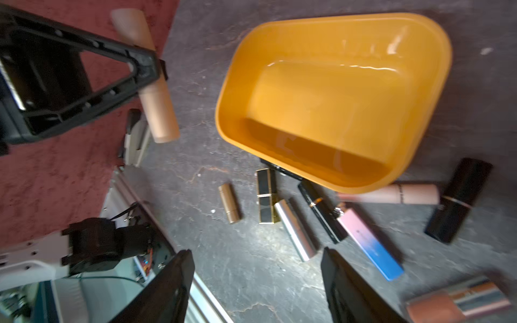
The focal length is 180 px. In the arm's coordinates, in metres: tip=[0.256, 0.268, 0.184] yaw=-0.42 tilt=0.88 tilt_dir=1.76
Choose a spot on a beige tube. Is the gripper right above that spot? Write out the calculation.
Beige tube: at (128, 19)
Where the gripper would land: (327, 228)
Error right in the image ≈ -0.064 m
Error up in the image ≈ 0.134 m
Image right, in the arm's axes = (cos(yaw), sin(yaw)) = (cos(-0.42), sin(-0.42)) = (0.913, -0.408)
Image up, in the arm's axes = (-sin(yaw), cos(yaw)) = (0.408, 0.913)
Move = error right × image right + error up × image up = -0.064 × (0.913, -0.408) + 0.134 × (0.408, 0.913) = (-0.004, 0.148) m
Goal = tip + move = (0.256, 0.268) + (-0.004, 0.148) = (0.252, 0.416) m
Distance to move = √((-0.004)² + 0.148²) = 0.148 m
Lined up (within 0.02 m)? 0.148 ≥ 0.02, so no
